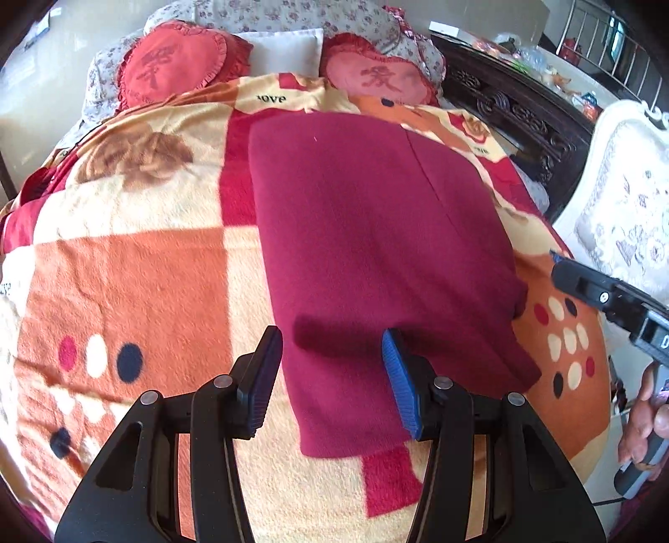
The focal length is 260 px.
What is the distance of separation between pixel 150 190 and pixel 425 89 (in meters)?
0.830

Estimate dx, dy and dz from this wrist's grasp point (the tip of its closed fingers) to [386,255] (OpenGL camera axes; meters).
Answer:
(0.032, 0.045, -0.012)

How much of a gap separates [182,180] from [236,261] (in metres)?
0.103

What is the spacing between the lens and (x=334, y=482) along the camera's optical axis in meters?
0.125

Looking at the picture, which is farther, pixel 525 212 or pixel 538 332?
pixel 525 212

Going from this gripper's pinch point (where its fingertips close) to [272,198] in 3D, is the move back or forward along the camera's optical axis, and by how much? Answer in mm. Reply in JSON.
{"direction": "forward", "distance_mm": 23}

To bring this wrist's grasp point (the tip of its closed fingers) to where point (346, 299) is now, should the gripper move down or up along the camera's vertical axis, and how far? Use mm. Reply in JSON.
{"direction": "up", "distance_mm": 21}

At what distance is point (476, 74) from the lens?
73.5 cm

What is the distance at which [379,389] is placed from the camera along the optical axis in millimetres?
121

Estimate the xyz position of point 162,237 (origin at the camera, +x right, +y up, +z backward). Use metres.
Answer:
(-0.143, 0.030, -0.183)

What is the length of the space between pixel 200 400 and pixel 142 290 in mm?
157

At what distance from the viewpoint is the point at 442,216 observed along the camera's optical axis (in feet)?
0.529

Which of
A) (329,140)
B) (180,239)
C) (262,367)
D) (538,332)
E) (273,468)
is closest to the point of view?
(262,367)

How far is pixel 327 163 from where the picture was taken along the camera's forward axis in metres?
0.152

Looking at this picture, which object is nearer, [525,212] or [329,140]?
[329,140]

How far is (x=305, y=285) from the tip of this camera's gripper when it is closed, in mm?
31

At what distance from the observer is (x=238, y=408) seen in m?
0.069

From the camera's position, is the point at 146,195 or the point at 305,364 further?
the point at 146,195

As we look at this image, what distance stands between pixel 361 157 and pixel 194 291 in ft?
0.514

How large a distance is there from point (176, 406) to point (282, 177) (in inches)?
5.48

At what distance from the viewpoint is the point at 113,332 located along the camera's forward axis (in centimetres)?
15.1

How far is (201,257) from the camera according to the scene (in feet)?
0.617

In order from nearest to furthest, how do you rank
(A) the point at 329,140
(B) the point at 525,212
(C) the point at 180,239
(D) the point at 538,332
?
(A) the point at 329,140
(C) the point at 180,239
(D) the point at 538,332
(B) the point at 525,212

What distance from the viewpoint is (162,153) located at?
0.842ft

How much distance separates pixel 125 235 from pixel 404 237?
0.232 m

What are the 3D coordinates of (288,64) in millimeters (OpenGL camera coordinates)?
(-112, 549, -506)

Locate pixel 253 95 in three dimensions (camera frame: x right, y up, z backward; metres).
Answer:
(-0.134, 0.309, -0.355)
